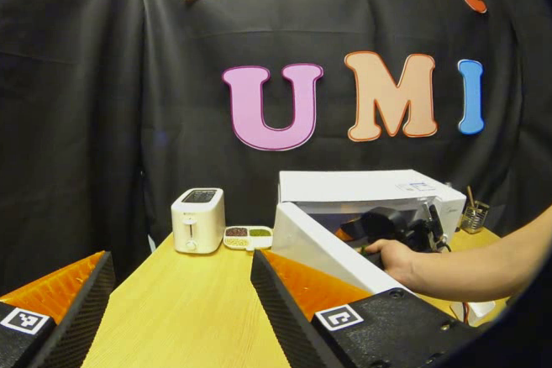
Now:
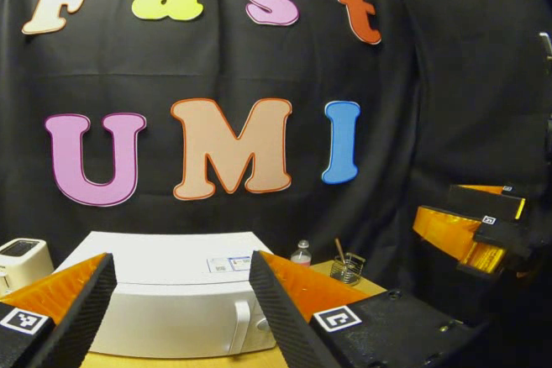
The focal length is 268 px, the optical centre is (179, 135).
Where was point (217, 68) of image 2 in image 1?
[372, 27]
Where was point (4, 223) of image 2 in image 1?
[175, 176]
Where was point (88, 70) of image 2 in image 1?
[262, 28]
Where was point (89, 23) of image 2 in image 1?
out of view
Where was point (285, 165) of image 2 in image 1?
[432, 113]
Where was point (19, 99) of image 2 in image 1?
[189, 57]
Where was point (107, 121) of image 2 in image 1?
[287, 71]
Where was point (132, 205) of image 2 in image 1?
[308, 148]
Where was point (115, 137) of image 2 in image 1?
[295, 85]
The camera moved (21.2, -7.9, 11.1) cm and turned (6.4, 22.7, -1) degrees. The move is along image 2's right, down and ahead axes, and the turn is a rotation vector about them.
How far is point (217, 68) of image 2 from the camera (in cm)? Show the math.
Same point in image 1: (372, 27)
Lens distortion: too large to triangulate
Depth ≈ 73.8 cm
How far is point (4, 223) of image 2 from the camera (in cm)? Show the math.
Same point in image 1: (175, 176)
Lens distortion: too large to triangulate
Depth ≈ 69.4 cm
